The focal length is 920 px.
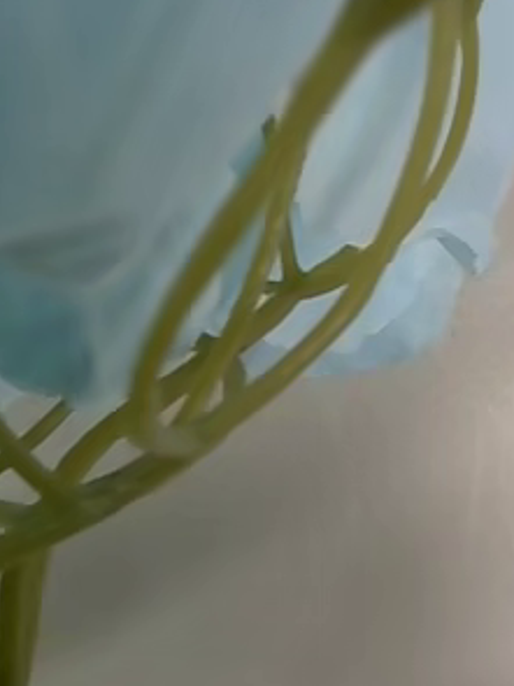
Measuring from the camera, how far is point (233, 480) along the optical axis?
11.9cm

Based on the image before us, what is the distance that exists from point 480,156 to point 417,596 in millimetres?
57

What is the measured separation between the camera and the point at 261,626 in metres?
0.120

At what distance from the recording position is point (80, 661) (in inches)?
4.78

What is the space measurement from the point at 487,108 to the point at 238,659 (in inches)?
3.05

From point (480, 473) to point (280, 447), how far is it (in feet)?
0.085

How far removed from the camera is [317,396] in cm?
11.8

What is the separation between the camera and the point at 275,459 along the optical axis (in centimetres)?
11.9

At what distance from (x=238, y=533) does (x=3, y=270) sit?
2.09 inches

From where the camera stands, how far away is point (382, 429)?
118 millimetres

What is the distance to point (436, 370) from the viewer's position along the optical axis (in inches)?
4.63

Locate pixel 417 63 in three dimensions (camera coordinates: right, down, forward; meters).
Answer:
(0.016, -0.029, 0.098)

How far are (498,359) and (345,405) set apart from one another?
2.0 centimetres

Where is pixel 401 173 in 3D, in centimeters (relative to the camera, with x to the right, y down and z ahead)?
(1.6, -1.8, 10.2)

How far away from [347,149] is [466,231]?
26mm

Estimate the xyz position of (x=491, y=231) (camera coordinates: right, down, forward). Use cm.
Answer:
(2.9, -1.4, 11.6)

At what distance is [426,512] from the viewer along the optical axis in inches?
4.66

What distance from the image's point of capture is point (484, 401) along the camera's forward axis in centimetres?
11.7
